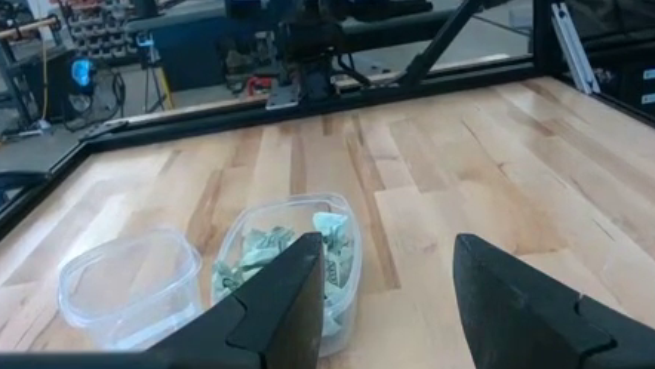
Can you tell me whether point <237, 162> or point <46, 43> is closer to the camera? point <237, 162>
Find the distance between point <54, 328> and the camera. A rough figure will do. about 0.39 metres
Does the camera see point <257, 283> at a greater distance than point <538, 160>? no
What is the distance between the camera and point <187, 212>? A rough figure will do. about 0.53 metres
